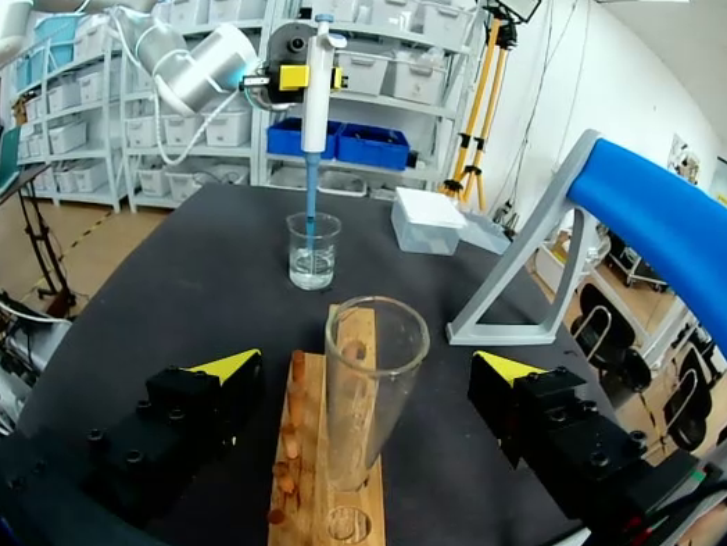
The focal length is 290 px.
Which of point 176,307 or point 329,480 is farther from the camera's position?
point 176,307

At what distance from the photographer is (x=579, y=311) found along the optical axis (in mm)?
1662

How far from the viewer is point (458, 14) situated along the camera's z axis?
1.095 m

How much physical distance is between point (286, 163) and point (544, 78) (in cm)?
224.8

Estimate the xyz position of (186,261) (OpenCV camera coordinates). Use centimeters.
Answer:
(-25.8, -1.2, 37.2)

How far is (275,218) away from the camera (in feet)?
1.679

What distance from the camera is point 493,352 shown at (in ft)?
1.070

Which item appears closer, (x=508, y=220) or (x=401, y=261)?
(x=401, y=261)

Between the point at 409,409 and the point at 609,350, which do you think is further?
the point at 609,350

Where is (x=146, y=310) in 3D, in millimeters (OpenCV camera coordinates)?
(-266, 51, 285)

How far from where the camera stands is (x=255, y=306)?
0.334 metres

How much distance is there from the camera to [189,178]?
5.470 feet

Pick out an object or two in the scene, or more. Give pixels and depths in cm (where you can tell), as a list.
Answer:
- open-mouthed glass test tube (376, 388)
- wooden rack (323, 485): 12.3 cm

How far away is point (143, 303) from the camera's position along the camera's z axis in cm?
29.2

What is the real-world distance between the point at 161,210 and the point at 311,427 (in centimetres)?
238.1

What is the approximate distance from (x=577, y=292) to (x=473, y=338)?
7.155 ft

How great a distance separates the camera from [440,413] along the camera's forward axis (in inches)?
10.00

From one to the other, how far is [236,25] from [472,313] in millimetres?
1865
